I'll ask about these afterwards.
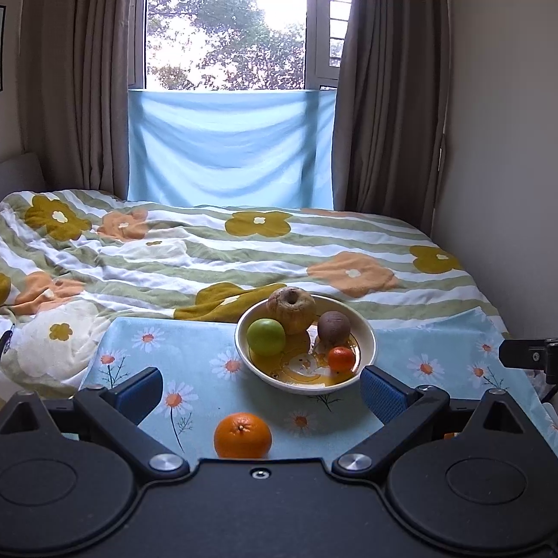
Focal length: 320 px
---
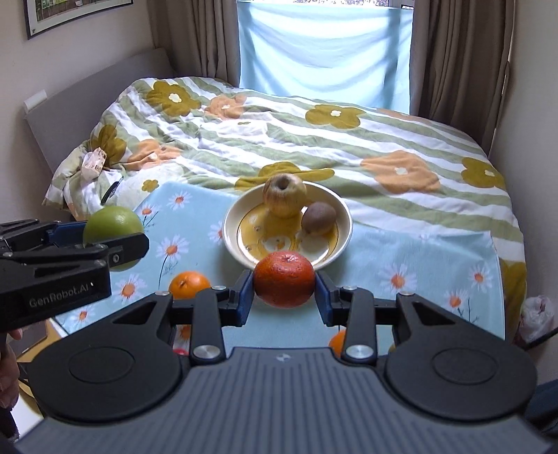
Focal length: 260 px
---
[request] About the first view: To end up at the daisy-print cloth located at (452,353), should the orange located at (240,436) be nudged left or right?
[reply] right
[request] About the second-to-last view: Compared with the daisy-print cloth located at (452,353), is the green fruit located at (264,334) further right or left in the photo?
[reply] left
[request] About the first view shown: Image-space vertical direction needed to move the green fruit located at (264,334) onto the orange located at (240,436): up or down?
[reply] down
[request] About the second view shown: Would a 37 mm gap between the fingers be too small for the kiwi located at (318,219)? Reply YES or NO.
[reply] YES
